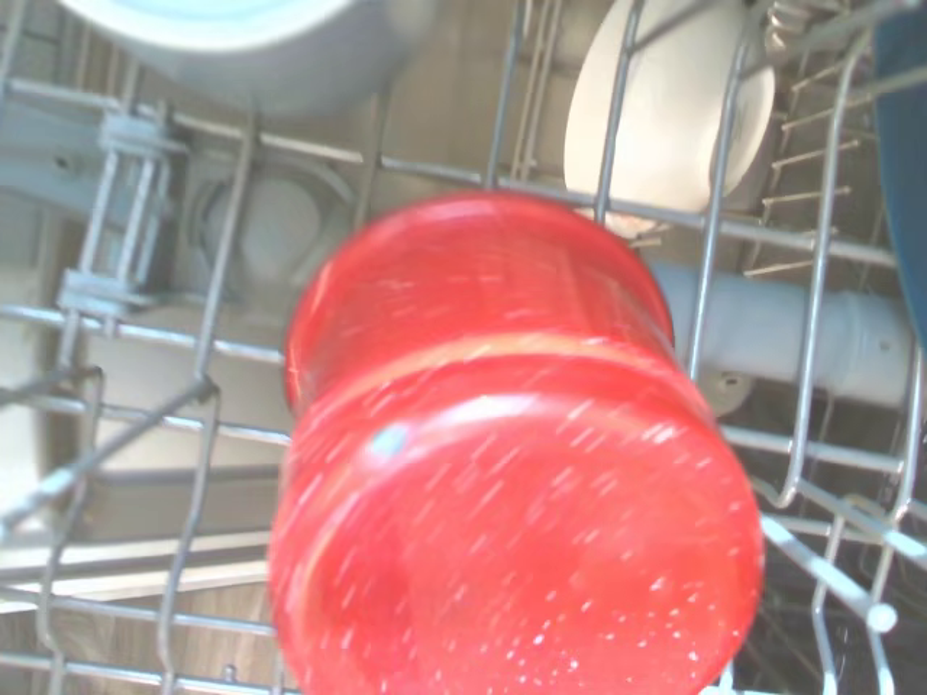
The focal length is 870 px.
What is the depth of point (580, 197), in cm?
24.2
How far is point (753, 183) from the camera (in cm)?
56.8
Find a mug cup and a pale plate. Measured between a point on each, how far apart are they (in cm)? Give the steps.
Mug cup: at (507, 464), depth ~ 12.1 cm
Pale plate: at (667, 116), depth ~ 46.5 cm
Gap in the image plane ~ 17.2 cm
Depth gap = 46.5 - 12.1 = 34.4 cm
Distance = sqrt(gap in the image plane**2 + depth gap**2) = sqrt(17.2**2 + 34.4**2) = 38.5 cm
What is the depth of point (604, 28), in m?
0.458
